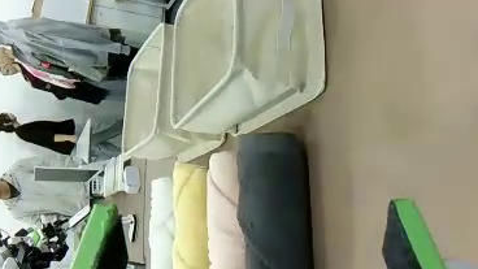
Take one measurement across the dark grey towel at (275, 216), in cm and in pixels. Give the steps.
Real size ≈ 9.1 cm
Edges: (238, 219), (310, 215)
Size in pixels = √((310 - 238)² + (219 - 215)²) = 72 px
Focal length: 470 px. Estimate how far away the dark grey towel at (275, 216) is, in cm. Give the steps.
Distance = focal length × real size / size in pixels = 470 × 9.1 / 72 = 59.4 cm
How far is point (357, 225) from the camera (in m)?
0.50
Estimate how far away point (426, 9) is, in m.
0.45
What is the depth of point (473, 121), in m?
0.38
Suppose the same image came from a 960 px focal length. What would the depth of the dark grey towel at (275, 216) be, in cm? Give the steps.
Distance = focal length × real size / size in pixels = 960 × 9.1 / 72 = 121.3 cm
